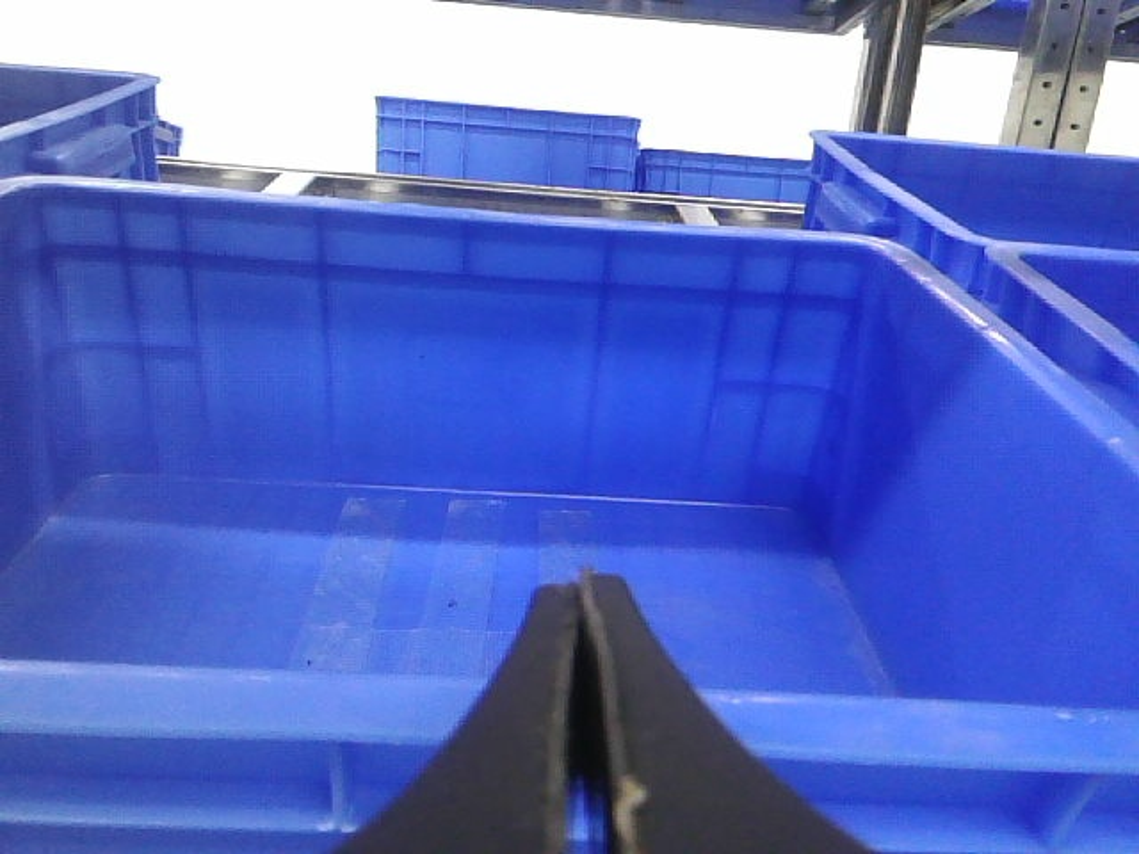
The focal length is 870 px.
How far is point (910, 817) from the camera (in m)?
0.170
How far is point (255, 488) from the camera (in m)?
0.476
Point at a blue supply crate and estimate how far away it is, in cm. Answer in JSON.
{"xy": [429, 137], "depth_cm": 143.1}
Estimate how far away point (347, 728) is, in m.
0.147
